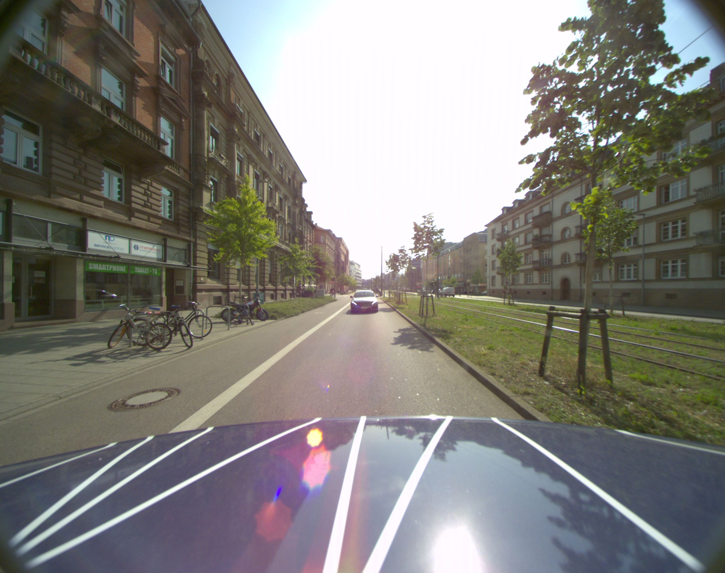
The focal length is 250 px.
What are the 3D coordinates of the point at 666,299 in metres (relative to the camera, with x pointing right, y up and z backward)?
(25.15, -0.82, -21.16)

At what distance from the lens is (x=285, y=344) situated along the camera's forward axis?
25.5 feet

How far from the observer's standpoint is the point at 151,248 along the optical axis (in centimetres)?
1287

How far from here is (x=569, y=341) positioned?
354cm

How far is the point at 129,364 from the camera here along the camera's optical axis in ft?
18.6

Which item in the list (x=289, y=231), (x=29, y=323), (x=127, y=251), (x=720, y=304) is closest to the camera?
(x=29, y=323)

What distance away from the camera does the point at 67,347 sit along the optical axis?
7011 mm

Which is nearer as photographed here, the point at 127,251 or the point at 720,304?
the point at 127,251

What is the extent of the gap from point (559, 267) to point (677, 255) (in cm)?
1303

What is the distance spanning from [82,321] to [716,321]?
33157mm

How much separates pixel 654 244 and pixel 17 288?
39.5m

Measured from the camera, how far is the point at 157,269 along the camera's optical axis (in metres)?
13.3

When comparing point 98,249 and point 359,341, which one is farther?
point 98,249

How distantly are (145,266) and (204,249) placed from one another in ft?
14.6

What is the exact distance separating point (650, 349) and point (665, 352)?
36 centimetres

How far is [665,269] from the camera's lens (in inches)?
865

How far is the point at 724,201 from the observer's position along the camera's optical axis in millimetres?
17056

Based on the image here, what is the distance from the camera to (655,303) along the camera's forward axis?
71.8 feet

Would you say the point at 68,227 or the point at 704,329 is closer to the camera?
the point at 68,227

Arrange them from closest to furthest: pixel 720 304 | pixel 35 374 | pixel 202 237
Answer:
pixel 35 374 < pixel 202 237 < pixel 720 304

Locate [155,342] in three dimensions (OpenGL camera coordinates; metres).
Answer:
(-5.09, -1.31, -6.23)

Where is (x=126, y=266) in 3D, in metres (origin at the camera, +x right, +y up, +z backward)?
(-9.36, 0.92, -10.05)

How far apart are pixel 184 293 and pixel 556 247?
4118 centimetres
